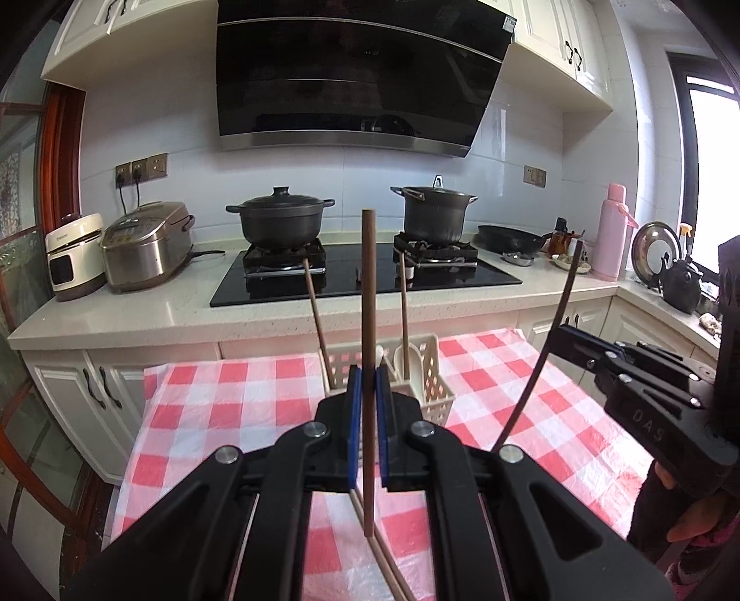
Along the viewing direction, how far away is pixel column 212, row 144? [inches]
31.2
Tell me how far into the scene pixel column 562, row 240 sits, measured from the camera. [inches]
39.5
How far is pixel column 564, row 188 from me, looking through this camera? [inches]
48.2
Find how much deeper pixel column 425, row 522 is than pixel column 563, row 349 in this image. [inches]
4.1
How far away does pixel column 177, row 214 sit from the point where this was shot? [inches]
26.4
How far from pixel column 425, row 522 is pixel column 564, row 188? [inches]
65.8
Could you work out the distance between pixel column 562, row 240 and pixel column 177, row 214? [inches]
56.4
